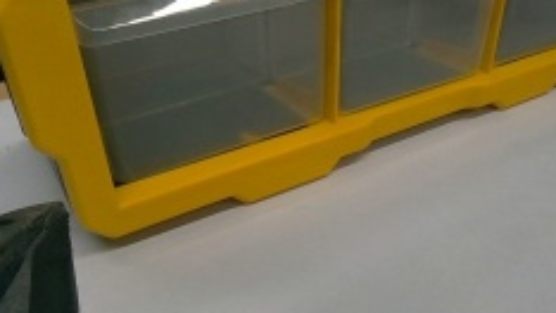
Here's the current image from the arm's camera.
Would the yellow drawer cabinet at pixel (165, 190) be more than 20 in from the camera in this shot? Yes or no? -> No
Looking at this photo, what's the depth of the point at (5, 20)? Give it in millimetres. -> Roughly 171 mm
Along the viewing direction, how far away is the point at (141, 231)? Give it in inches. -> Roughly 10 in
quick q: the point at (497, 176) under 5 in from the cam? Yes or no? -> No
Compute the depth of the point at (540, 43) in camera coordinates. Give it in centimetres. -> Roughly 36 cm
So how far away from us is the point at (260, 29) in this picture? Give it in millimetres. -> Roughly 236 mm
